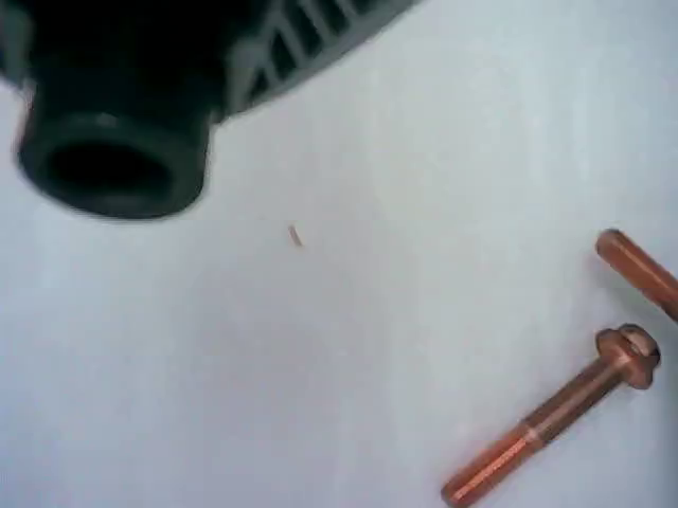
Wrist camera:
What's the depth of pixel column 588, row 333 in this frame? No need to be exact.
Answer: Depth: 9 inches.
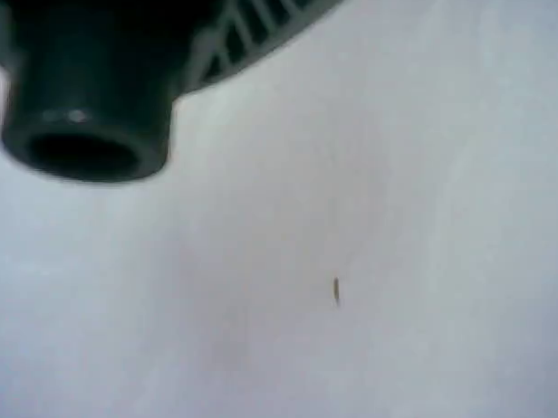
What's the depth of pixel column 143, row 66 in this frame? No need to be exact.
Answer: Depth: 2 inches.
